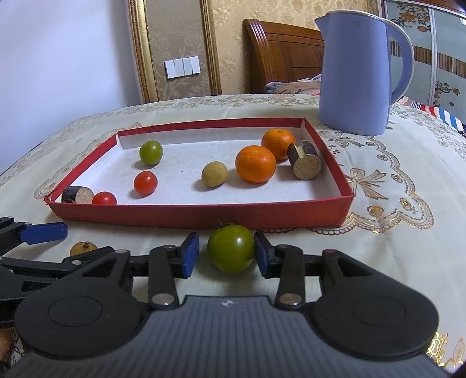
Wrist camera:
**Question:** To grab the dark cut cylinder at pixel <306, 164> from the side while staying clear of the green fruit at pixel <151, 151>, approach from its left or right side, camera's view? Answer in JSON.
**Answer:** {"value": "right"}

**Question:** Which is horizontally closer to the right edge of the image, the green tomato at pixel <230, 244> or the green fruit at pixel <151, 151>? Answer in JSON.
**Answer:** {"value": "the green tomato"}

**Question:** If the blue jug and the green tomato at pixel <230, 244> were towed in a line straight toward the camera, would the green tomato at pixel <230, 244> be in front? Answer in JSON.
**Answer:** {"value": "yes"}

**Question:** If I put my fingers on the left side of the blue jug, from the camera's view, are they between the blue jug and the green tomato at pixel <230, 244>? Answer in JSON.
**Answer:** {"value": "yes"}

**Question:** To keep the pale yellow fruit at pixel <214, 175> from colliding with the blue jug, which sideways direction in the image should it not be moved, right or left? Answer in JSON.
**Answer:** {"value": "right"}

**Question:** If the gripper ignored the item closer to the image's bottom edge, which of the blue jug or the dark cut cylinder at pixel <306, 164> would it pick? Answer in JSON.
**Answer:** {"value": "the blue jug"}

